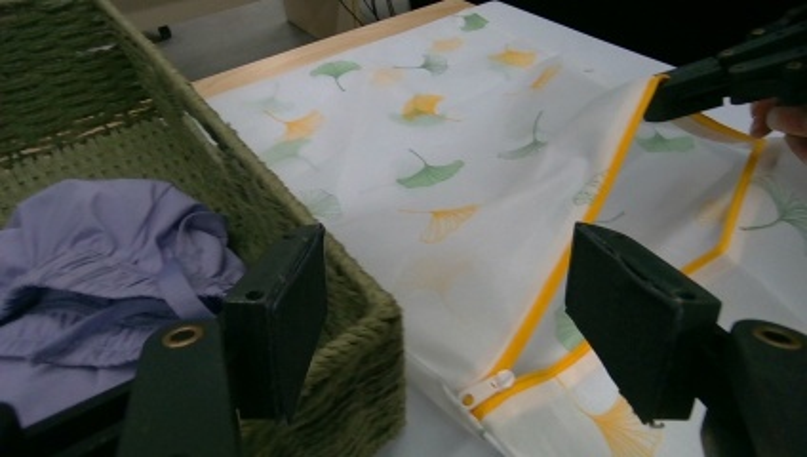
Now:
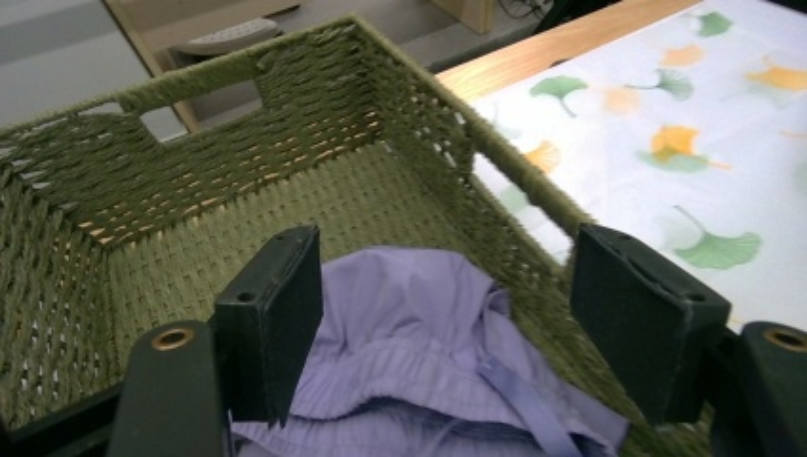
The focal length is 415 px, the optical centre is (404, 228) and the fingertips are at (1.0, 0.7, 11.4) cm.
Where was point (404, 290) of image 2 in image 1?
[87, 206]
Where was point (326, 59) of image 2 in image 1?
[66, 28]
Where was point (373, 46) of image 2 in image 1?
[110, 18]
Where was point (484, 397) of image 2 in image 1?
[135, 281]
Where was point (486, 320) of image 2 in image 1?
[180, 233]
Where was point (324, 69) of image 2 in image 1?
[66, 38]
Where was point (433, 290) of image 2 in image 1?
[122, 207]
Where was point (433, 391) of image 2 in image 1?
[82, 280]
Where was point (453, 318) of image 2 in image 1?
[143, 231]
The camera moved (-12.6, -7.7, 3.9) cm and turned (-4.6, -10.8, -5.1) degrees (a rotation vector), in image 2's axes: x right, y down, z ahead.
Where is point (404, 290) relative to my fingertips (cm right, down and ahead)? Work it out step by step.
In image 1: (87, 206)
Lens distortion: small
Corrected for the turn = (87, 206) rotated by (4.6, 10.8, 5.1) degrees = (198, 155)
Parallax in x = 198 − 404 = -206 px
Pixels from centre = 198 − 404 = -206 px
Depth = (focal length × move right − pixels from centre × move ahead) ÷ parallax = (415 × (-12.6) − (-206) × 3.9) ÷ (-206) = (-5229 − (-803.4)) ÷ (-206) = -4425.6 ÷ (-206) = 21.5 cm
Right of the camera = (x − centre x) × depth ÷ focal length = (404 − 404) × 21.5 ÷ 415 = 0.0 cm
Down from the camera = (y − centre y) × depth ÷ focal length = (290 − 228) × 21.5 ÷ 415 = 3.2 cm
From the fingertips = (right, down, depth) − fingertips = (0.0, 3.2, 21.5) − (1.0, 0.7, 11.4) = (-1.0, 2.5, 10.1) cm
Between the fingers? no
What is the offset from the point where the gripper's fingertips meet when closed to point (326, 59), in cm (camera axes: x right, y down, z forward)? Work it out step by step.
In image 1: (66, 28)
Lens distortion: small
Corrected for the turn = (66, 28) rotated by (4.6, 10.8, 5.1) degrees = (187, -12)
Parallax in x = 187 − 326 = -139 px
Pixels from centre = 187 − 404 = -217 px
Depth = (focal length × move right − pixels from centre × move ahead) ÷ parallax = (415 × (-12.6) − (-217) × 3.9) ÷ (-139) = (-5229 − (-846.3)) ÷ (-139) = -4382.7 ÷ (-139) = 31.5 cm
Right of the camera = (x − centre x) × depth ÷ focal length = (326 − 404) × 31.5 ÷ 415 = -5.9 cm
Down from the camera = (y − centre y) × depth ÷ focal length = (59 − 228) × 31.5 ÷ 415 = -12.8 cm
From the fingertips = (right, down, depth) − fingertips = (-5.9, -12.8, 31.5) − (1.0, 0.7, 11.4) = (-6.9, -13.5, 20.1) cm
Between the fingers? no
